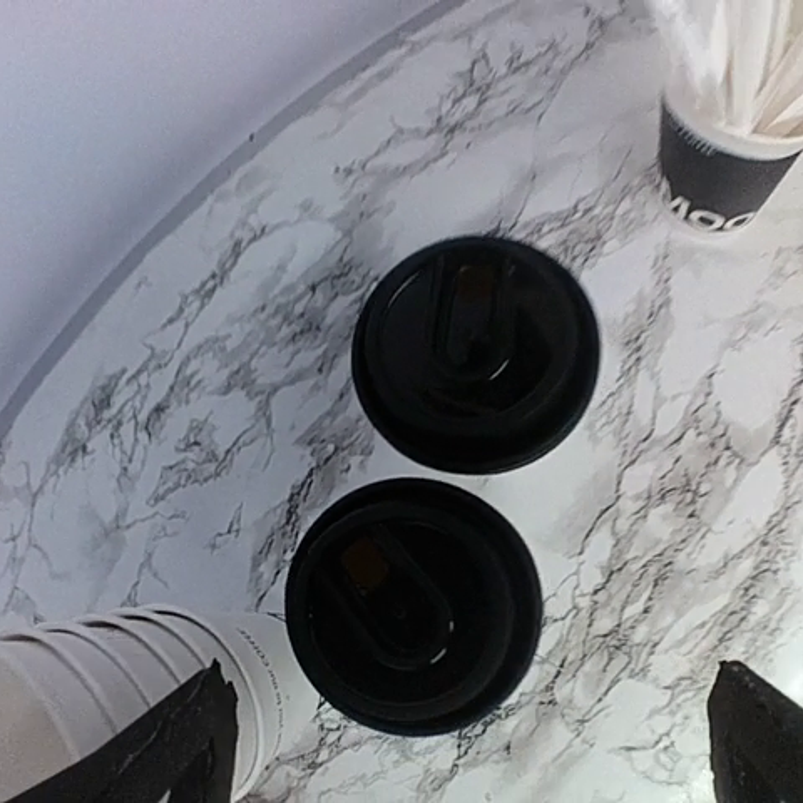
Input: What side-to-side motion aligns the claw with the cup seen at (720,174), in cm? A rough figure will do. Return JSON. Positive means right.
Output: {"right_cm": 12}
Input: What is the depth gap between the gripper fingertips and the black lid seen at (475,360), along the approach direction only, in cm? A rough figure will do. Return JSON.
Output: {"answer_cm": 11}
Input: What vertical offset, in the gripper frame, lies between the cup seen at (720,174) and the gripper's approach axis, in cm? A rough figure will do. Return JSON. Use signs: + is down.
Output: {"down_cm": -9}
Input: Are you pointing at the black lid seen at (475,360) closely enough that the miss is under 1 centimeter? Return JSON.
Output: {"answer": false}
